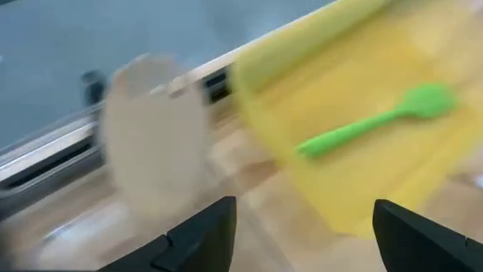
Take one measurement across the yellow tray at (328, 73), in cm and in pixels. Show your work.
Physical span ≈ 21.9 cm
Edges: (315, 13), (449, 171)
Apparent span = √((449 - 315)² + (171 - 13)²) = 207 px
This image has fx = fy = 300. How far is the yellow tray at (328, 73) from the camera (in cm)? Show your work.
Depth = focal length · physical span / apparent span = 300 · 21.9 / 207 = 31.7 cm
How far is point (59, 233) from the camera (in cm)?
24.6
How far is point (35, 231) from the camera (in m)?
0.243
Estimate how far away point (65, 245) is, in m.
0.244
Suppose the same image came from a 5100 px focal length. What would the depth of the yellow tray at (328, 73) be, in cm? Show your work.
Depth = focal length · physical span / apparent span = 5100 · 21.9 / 207 = 539.6 cm
